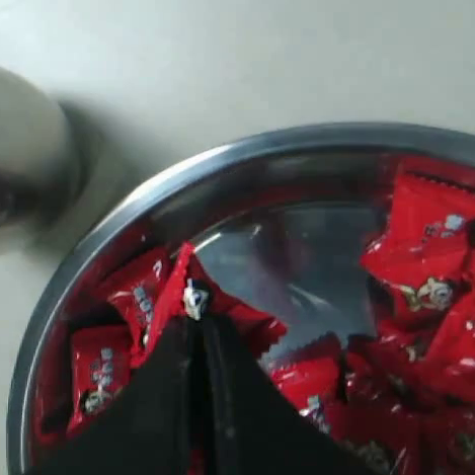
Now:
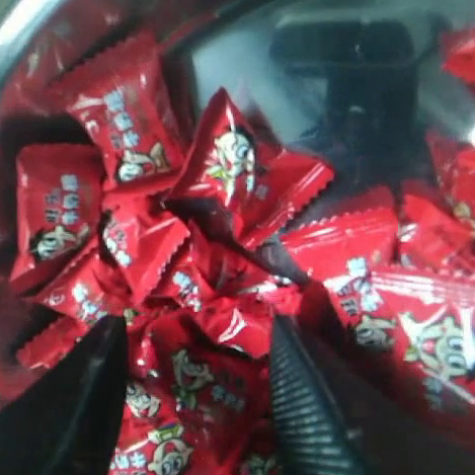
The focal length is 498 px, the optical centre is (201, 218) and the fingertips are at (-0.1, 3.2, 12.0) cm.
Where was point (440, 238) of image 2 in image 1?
[369, 384]
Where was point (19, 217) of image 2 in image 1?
[73, 382]
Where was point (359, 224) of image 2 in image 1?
[312, 369]
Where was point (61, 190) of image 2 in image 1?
[101, 360]
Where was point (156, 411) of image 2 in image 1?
out of view
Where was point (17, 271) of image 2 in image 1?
[71, 425]
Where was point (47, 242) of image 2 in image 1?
[91, 400]
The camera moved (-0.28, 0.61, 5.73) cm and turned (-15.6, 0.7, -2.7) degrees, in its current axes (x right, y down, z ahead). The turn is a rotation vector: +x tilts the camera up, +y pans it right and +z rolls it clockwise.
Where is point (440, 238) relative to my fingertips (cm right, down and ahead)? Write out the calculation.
In image 1: (369, 384)
Lens distortion: small
Without the rotation = (369, 384) rotated by (15.6, -0.7, 2.7) degrees = (349, 249)
Parallax in x = 349 - 440 = -91 px
Pixels from centre = 349 - 201 = 148 px
Depth = (focal length * move right - pixels from centre * move ahead) / parallax = (498 * (-0.28) - 148 * 5.73) / (-91) = (-139.44 - 848.04) / (-91) = -987.48 / (-91) = 10.9 cm
Right of the camera = (x - centre x) * depth / focal length = (440 - 201) * 10.9 / 498 = 5.2 cm
Down from the camera = (y - centre y) * depth / focal length = (238 - 218) * 10.9 / 498 = 0.4 cm
From the fingertips = (right, down, depth) - fingertips = (5.2, 0.4, 10.9) - (-0.1, 3.2, 12.0) = (5.3, -2.8, -1.1) cm
Between the fingers? no
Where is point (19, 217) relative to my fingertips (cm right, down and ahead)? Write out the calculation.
In image 1: (73, 382)
Lens distortion: small
Without the rotation = (73, 382) rotated by (15.6, -0.7, 2.7) degrees = (69, 235)
Parallax in x = 69 - 19 = 50 px
Pixels from centre = 69 - 201 = -132 px
Depth = (focal length * move right - pixels from centre * move ahead) / parallax = (498 * (-0.28) - (-132) * 5.73) / 50 = (-139.44 - (-756.36)) / 50 = 616.92 / 50 = 12.3 cm
Right of the camera = (x - centre x) * depth / focal length = (19 - 201) * 12.3 / 498 = -4.5 cm
Down from the camera = (y - centre y) * depth / focal length = (217 - 218) * 12.3 / 498 = 0.0 cm
From the fingertips = (right, down, depth) - fingertips = (-4.5, 0.0, 12.3) - (-0.1, 3.2, 12.0) = (-4.4, -3.2, 0.3) cm
Between the fingers? no
